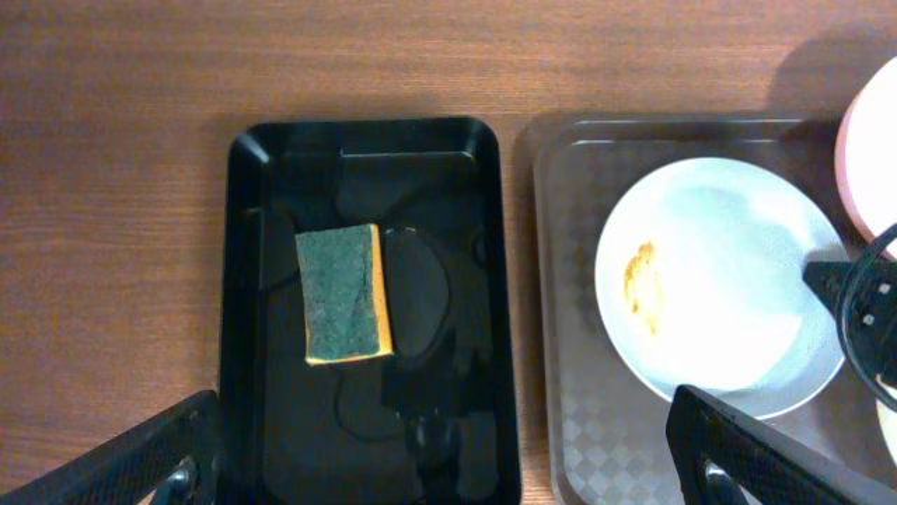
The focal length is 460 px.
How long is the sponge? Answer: 90 millimetres.
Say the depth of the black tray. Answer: 345 millimetres.
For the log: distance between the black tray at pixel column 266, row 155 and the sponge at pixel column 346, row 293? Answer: 130 millimetres.
